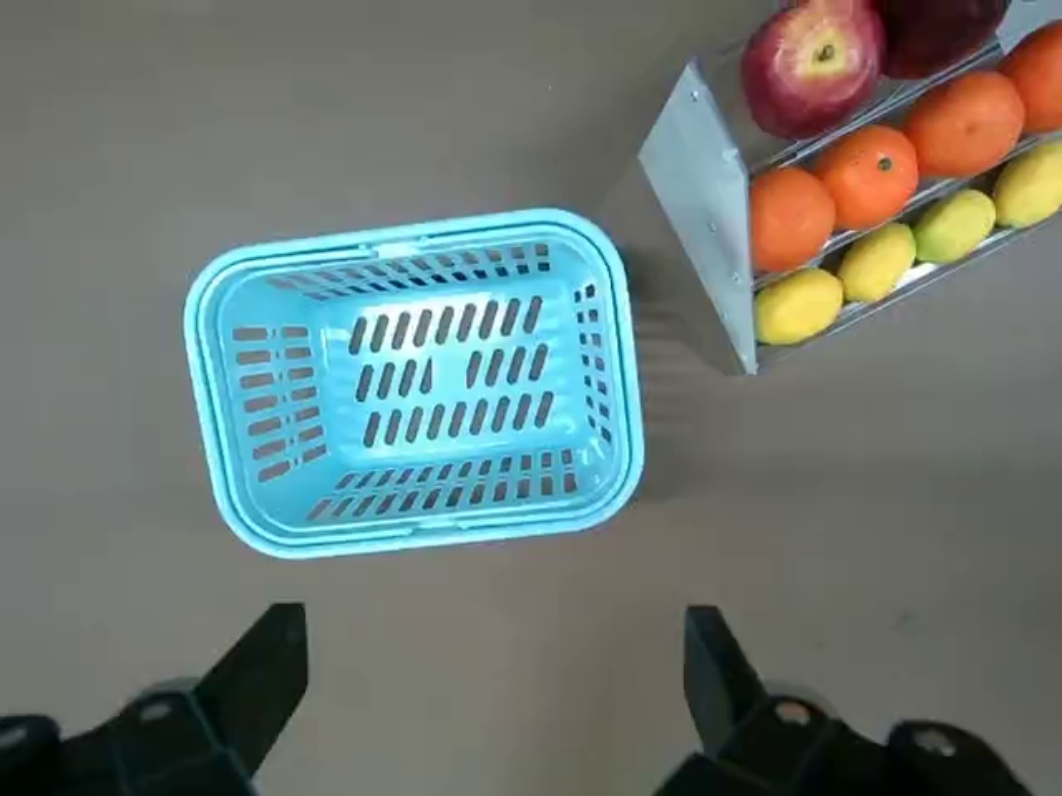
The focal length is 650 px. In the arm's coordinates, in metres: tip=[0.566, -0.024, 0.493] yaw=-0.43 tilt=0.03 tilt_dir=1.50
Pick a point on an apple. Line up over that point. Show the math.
Apple: at (931, 33)
Where the gripper would land: (540, 411)
Gap right in the picture ≈ 0.232 m
Gap up in the picture ≈ 0.243 m
Picture right, in the arm's axes = (cos(yaw), sin(yaw)) = (cos(-0.43), sin(-0.43)) = (0.909, -0.417)
Picture up, in the arm's axes = (-sin(yaw), cos(yaw)) = (0.417, 0.909)
Move = gap right * picture right + gap up * picture up = 0.232 * (0.909, -0.417) + 0.243 * (0.417, 0.909) = (0.312, 0.124) m
Goal = tip + move = (0.566, -0.024) + (0.312, 0.124) = (0.878, 0.100) m
Length of the move = sqrt(0.312^2 + 0.124^2) = 0.336 m
Lined up before moving (within 0.02 m)? 0.336 >= 0.02, so no
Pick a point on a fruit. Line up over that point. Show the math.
Fruit: at (813, 58)
Where the gripper would land: (540, 411)
Gap right in the picture ≈ 0.162 m
Gap up in the picture ≈ 0.226 m
Picture right, in the arm's axes = (cos(yaw), sin(yaw)) = (cos(-0.43), sin(-0.43)) = (0.909, -0.417)
Picture up, in the arm's axes = (-sin(yaw), cos(yaw)) = (0.417, 0.909)
Move = gap right * picture right + gap up * picture up = 0.162 * (0.909, -0.417) + 0.226 * (0.417, 0.909) = (0.241, 0.138) m
Goal = tip + move = (0.566, -0.024) + (0.241, 0.138) = (0.807, 0.114) m
Length of the move = sqrt(0.241^2 + 0.138^2) = 0.278 m
Lined up before moving (within 0.02 m)? 0.278 >= 0.02, so no
